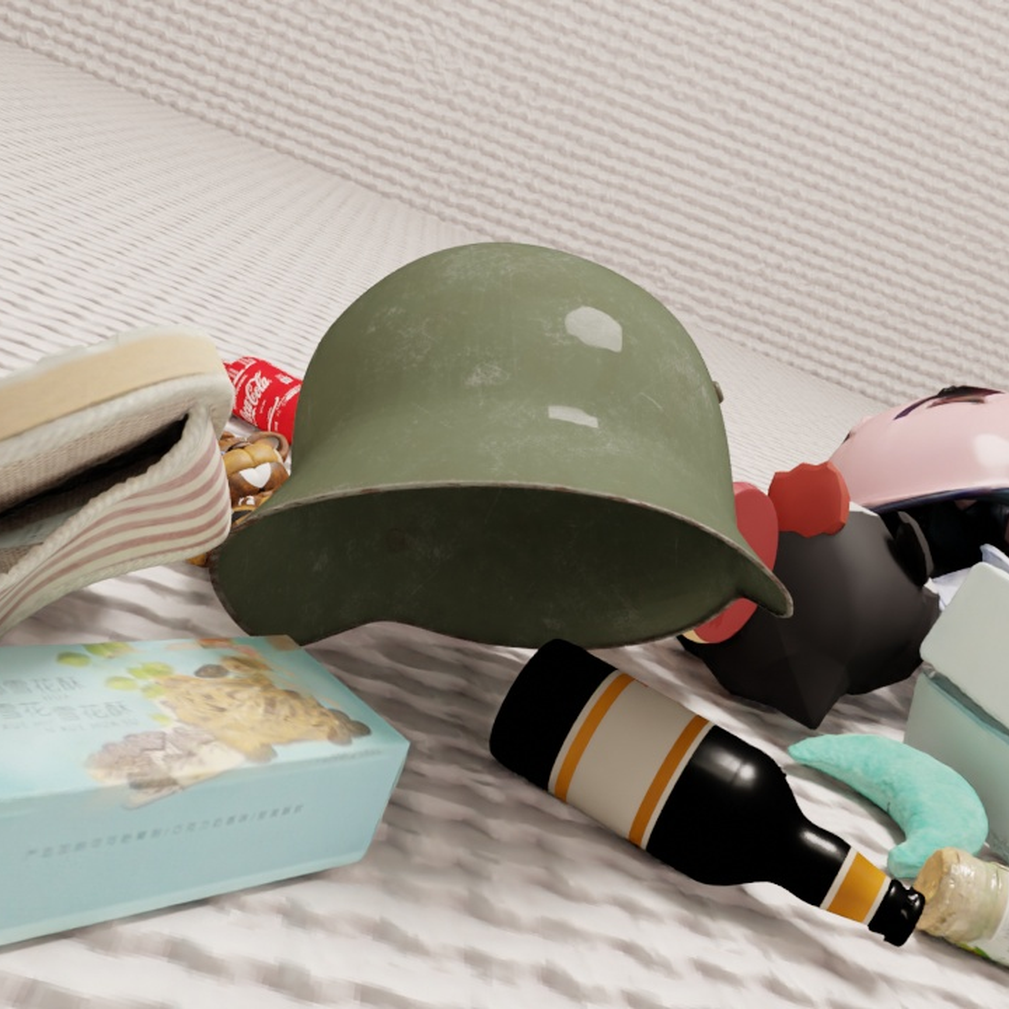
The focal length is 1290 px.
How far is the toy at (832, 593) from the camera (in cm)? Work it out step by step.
Edges: (831, 464), (744, 699)
Real size ≈ 15.1 cm
Size in the image = sqrt((831 - 744)^2 + (699 - 464)^2) = 251 px
Distance from the camera = focal length * real size / size in the image = 1290 * 15.1 / 251 = 77.6 cm
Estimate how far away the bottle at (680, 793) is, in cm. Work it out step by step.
Edges: (510, 689), (915, 925)
Real size ≈ 19.1 cm
Size in the image = sqrt((915 - 510)^2 + (925 - 689)^2) = 469 px
Distance from the camera = focal length * real size / size in the image = 1290 * 19.1 / 469 = 52.5 cm
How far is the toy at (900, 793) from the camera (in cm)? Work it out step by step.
Edges: (801, 740), (916, 876)
Real size ≈ 9.1 cm
Size in the image = sqrt((916 - 801)^2 + (876 - 740)^2) = 178 px
Distance from the camera = focal length * real size / size in the image = 1290 * 9.1 / 178 = 65.9 cm
